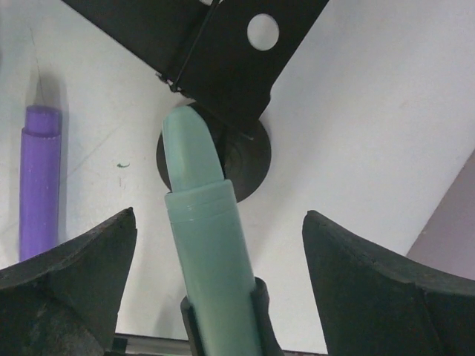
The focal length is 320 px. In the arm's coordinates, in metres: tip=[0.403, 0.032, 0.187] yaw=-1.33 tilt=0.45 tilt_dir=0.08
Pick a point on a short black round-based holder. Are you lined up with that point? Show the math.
Short black round-based holder: at (244, 152)
Going straight down, the gripper lands at: (219, 214)
Gap right in the image: about 0.036 m
Gap up in the image: about -0.033 m, after correcting for the viewing angle (in raw pixels, the point is above the landing spot)
Image right, in the arm's axes = (cos(yaw), sin(yaw)) = (cos(-1.33), sin(-1.33)) = (0.238, -0.971)
Image up, in the arm's axes = (-sin(yaw), cos(yaw)) = (0.971, 0.238)
Move = gap right * image right + gap up * image up = 0.036 * (0.238, -0.971) + (-0.033) * (0.971, 0.238) = (-0.023, -0.043) m
New position = tip + move = (0.403, 0.032) + (-0.023, -0.043) = (0.380, -0.011) m
Length of the move = sqrt((-0.023)^2 + (-0.043)^2) = 0.049 m
Lined up (within 0.02 m)? 0.049 >= 0.02, so no
